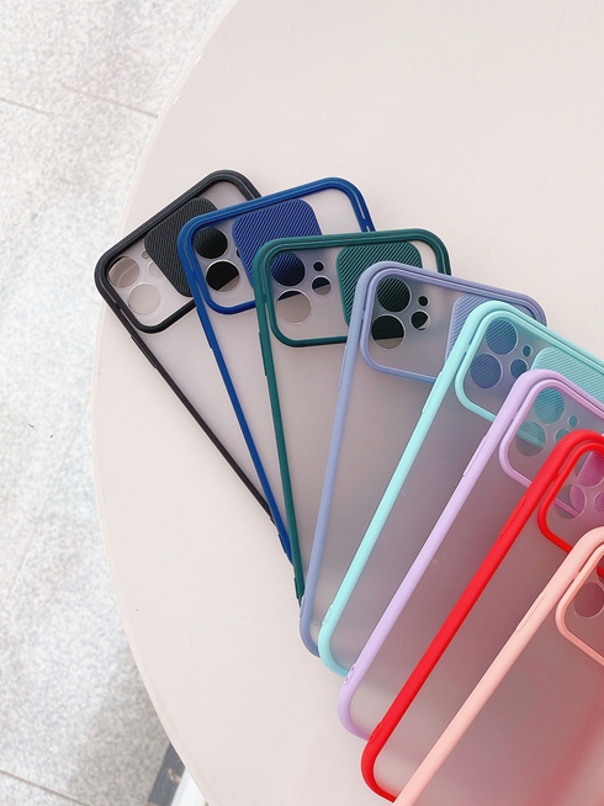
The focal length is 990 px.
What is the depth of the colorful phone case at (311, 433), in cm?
39.2
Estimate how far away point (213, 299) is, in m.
0.396
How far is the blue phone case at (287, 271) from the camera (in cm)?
40.2
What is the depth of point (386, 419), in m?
0.381
